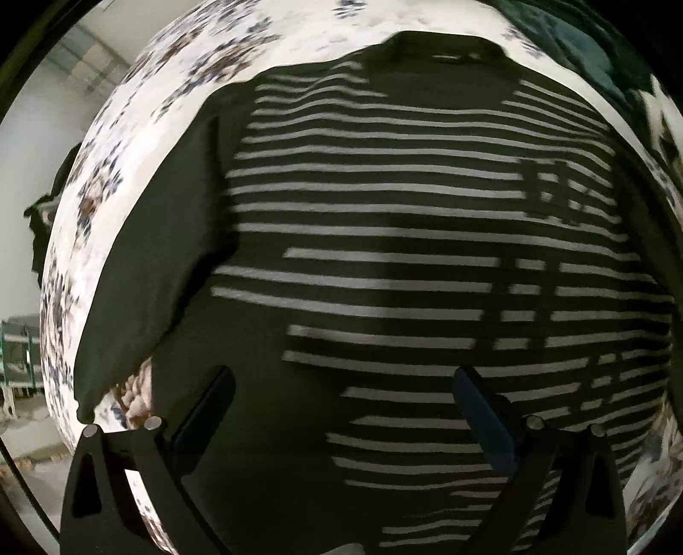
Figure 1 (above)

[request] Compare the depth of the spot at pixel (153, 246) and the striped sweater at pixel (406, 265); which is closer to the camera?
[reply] the striped sweater at pixel (406, 265)
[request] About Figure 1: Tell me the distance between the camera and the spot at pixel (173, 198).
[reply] 201mm
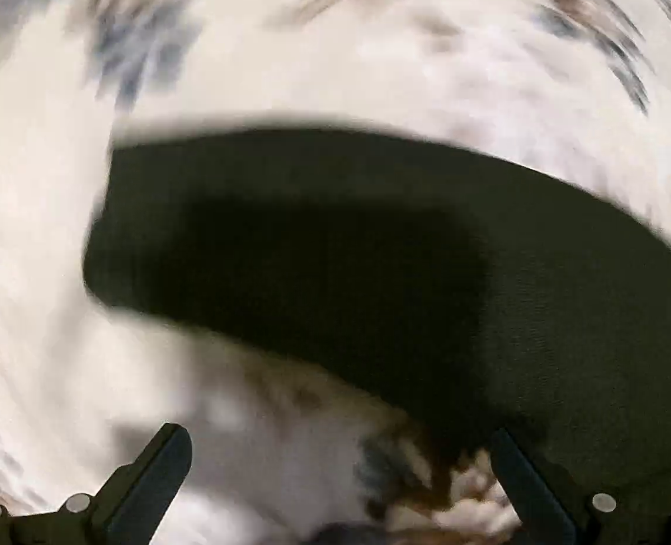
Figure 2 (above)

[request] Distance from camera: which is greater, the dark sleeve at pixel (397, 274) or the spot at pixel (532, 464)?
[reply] the dark sleeve at pixel (397, 274)
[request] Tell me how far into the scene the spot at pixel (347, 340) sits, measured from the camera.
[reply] 107mm
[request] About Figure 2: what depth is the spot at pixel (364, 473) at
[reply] 110mm
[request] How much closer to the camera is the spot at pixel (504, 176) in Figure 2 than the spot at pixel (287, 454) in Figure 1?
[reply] 34mm
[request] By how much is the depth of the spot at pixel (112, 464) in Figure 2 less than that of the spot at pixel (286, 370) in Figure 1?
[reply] 75mm
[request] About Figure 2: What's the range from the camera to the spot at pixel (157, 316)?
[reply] 95mm
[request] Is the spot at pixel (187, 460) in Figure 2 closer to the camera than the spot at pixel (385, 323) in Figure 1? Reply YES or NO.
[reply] YES
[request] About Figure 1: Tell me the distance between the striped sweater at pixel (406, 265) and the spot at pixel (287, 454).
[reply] 154mm
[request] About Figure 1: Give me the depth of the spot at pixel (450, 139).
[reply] 164mm
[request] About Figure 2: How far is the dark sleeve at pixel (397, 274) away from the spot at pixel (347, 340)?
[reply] 26mm
